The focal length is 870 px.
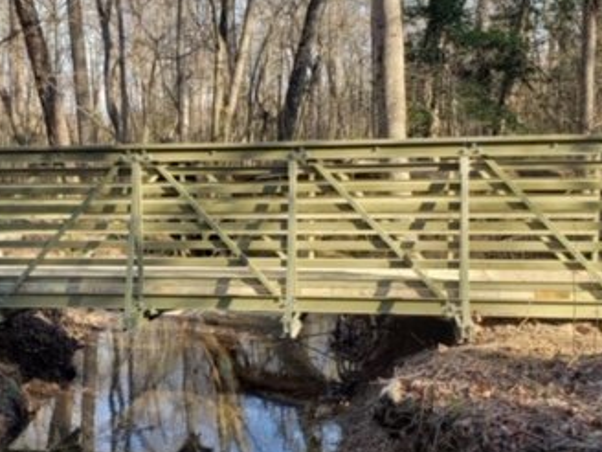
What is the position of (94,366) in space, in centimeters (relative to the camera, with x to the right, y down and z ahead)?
(-315, 214, 1294)

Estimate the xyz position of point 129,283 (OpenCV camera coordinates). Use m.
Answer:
(-1.73, 0.58, 8.62)

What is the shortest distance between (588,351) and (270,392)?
484 centimetres

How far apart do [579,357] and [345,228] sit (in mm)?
2597

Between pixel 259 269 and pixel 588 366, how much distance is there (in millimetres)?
3460

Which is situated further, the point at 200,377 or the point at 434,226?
the point at 200,377

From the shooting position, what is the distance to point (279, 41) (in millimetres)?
34824

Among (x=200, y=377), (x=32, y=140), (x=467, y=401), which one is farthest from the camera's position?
(x=32, y=140)

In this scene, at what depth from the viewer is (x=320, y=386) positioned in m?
11.9

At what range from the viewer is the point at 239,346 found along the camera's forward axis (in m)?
14.3

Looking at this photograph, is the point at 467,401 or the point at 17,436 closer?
the point at 467,401

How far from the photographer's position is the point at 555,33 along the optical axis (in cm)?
2059

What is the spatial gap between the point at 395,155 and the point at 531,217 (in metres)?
1.46

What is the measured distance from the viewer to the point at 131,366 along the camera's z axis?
13.1m

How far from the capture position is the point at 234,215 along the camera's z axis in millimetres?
9175

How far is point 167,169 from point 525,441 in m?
4.74

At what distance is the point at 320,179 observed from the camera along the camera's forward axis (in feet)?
29.9

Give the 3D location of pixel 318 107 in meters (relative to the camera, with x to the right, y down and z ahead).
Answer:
(0.61, -4.42, 32.99)

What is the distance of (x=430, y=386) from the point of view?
7.41 meters

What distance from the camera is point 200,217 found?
9.02 metres

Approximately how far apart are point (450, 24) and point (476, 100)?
1.61m

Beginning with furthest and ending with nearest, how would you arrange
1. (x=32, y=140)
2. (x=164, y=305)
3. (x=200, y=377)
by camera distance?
(x=32, y=140) > (x=200, y=377) > (x=164, y=305)

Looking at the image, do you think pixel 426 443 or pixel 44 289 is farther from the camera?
pixel 44 289
